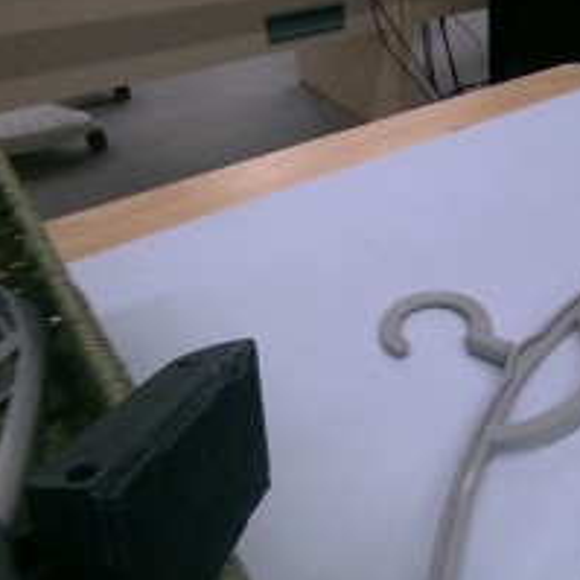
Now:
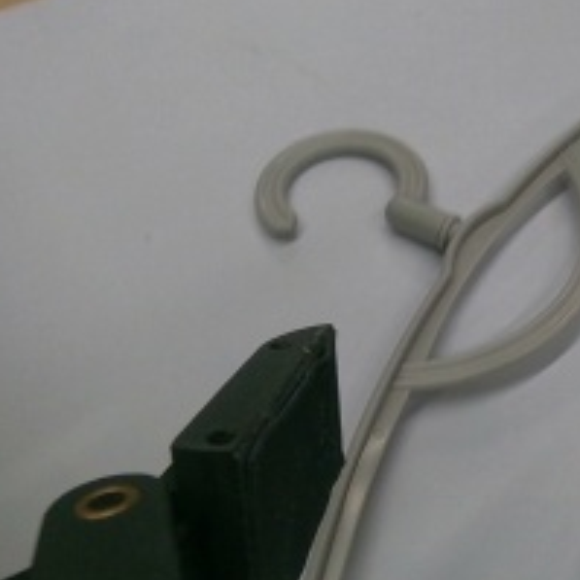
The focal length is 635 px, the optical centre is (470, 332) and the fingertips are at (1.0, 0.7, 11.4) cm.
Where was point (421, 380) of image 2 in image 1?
[496, 436]
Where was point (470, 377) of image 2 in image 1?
[527, 435]
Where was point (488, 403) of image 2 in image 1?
[536, 454]
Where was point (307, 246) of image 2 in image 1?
[415, 361]
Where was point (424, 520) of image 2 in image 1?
[502, 518]
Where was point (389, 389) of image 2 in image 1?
[477, 441]
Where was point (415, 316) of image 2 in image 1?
[489, 399]
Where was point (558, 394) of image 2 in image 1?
out of view
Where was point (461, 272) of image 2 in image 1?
[517, 375]
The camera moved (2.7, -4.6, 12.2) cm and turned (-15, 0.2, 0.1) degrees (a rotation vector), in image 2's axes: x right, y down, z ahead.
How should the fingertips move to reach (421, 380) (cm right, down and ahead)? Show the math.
In image 1: (496, 436)
Lens distortion: small
With the camera's turn undone = (496, 436) rotated by (15, -0.2, -0.1) degrees = (494, 269)
Disparity in y = 269 - 380 = -111 px
Pixels from centre = 269 - 332 = -63 px
Depth = (focal length × move down - pixels from centre × move ahead) / disparity = (635 × (-4.6) - (-63) × 12.2) / (-111) = (-2921 - (-768.6)) / (-111) = -2152.4 / (-111) = 19.4 cm
Right of the camera = (x - centre x) × depth / focal length = (421 - 470) × 19.4 / 635 = -1.5 cm
Down from the camera = (y - centre y) × depth / focal length = (380 - 332) × 19.4 / 635 = 1.5 cm
Offset = (right, down, depth) - fingertips = (-1.5, 1.5, 19.4) - (1.0, 0.7, 11.4) = (-2.5, 0.8, 8.0) cm
Between the fingers? no
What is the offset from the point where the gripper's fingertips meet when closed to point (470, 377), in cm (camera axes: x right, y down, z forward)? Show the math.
In image 1: (527, 435)
Lens distortion: small
With the camera's turn undone = (527, 435) rotated by (15, -0.2, -0.1) degrees = (524, 268)
Disparity in y = 268 - 377 = -109 px
Pixels from centre = 268 - 332 = -64 px
Depth = (focal length × move down - pixels from centre × move ahead) / disparity = (635 × (-4.6) - (-64) × 12.2) / (-109) = (-2921 - (-780.8)) / (-109) = -2140.2 / (-109) = 19.6 cm
Right of the camera = (x - centre x) × depth / focal length = (470 - 470) × 19.6 / 635 = 0.0 cm
Down from the camera = (y - centre y) × depth / focal length = (377 - 332) × 19.6 / 635 = 1.4 cm
Offset = (right, down, depth) - fingertips = (0.0, 1.4, 19.6) - (1.0, 0.7, 11.4) = (-1.0, 0.7, 8.2) cm
Between the fingers? no
